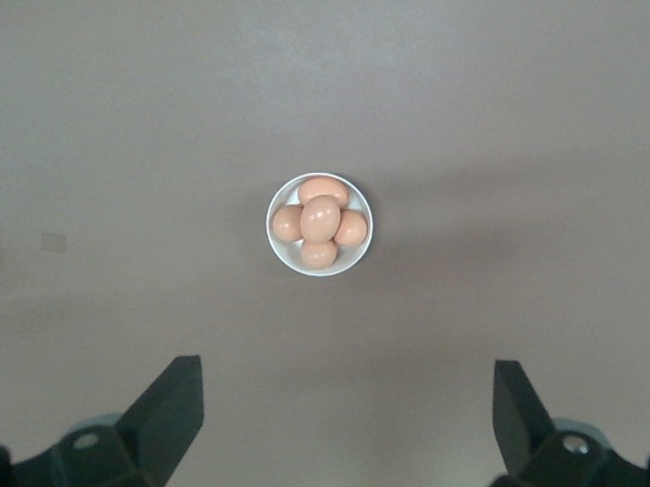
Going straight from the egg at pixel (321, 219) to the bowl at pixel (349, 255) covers 0.059 metres.
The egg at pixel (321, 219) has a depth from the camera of 0.542 metres.
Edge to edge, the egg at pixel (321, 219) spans 0.042 metres.
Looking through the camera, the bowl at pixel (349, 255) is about 0.571 metres away.
